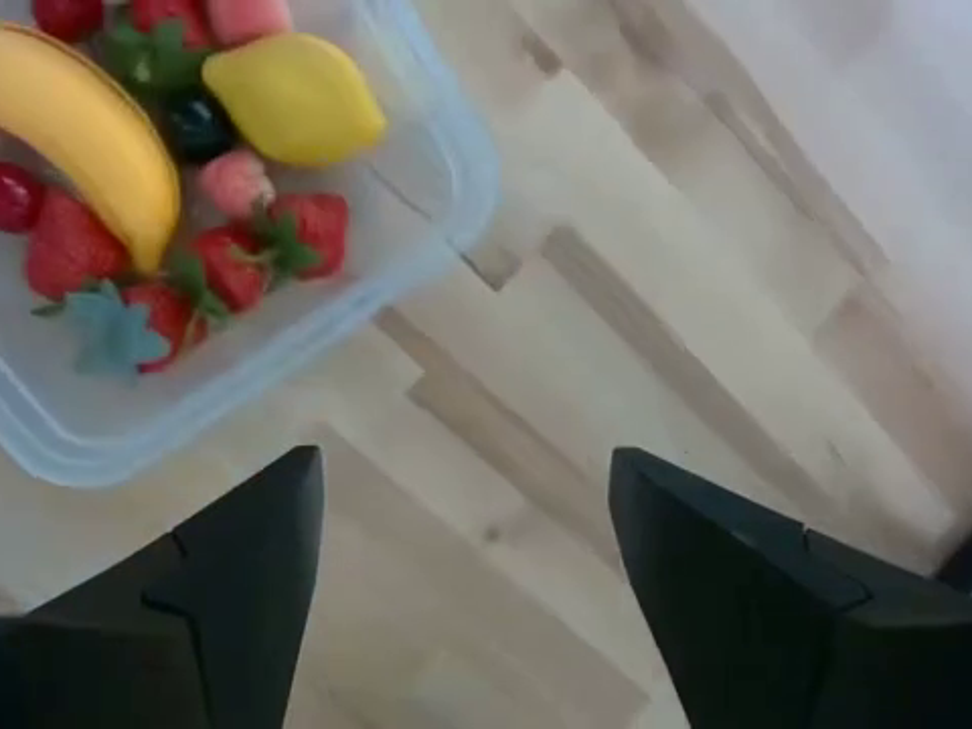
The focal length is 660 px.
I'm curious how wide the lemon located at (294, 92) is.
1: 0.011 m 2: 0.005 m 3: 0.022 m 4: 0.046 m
4
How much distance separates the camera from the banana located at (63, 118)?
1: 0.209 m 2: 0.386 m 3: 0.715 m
1
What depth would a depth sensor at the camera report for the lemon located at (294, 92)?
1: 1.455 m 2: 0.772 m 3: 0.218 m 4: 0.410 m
3
